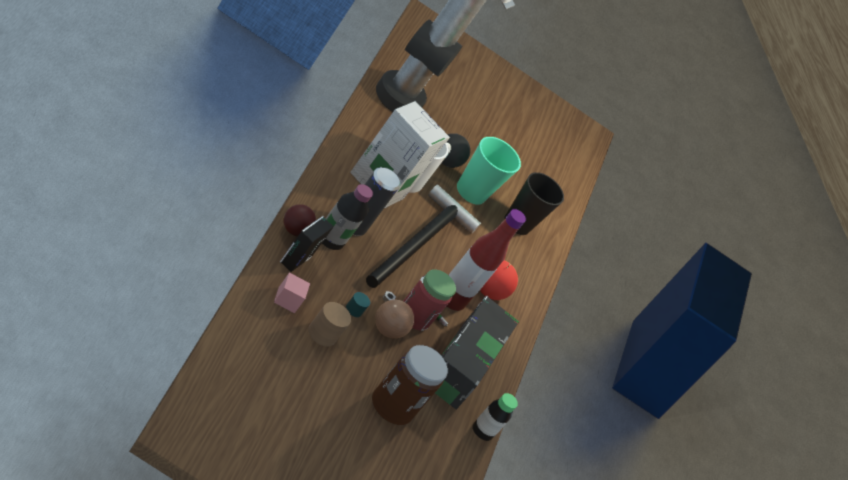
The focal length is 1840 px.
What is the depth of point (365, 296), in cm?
315.5
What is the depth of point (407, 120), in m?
3.296
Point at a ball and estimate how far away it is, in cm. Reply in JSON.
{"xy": [457, 151], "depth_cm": 352.4}
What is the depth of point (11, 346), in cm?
378.4
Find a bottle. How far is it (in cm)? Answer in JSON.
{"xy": [495, 417], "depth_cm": 307.8}
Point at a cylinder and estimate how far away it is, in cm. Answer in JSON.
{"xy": [358, 304], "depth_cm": 313.2}
